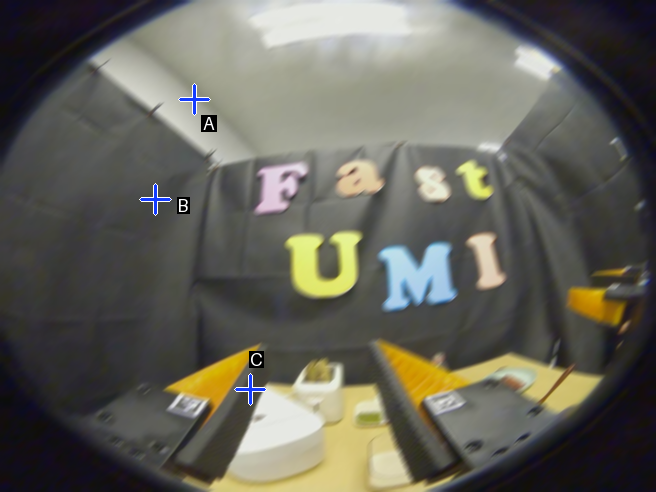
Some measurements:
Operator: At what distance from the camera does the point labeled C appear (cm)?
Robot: about 9.6 cm
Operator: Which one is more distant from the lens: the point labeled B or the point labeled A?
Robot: the point labeled A
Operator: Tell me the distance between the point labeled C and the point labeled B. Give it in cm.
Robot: about 114.7 cm
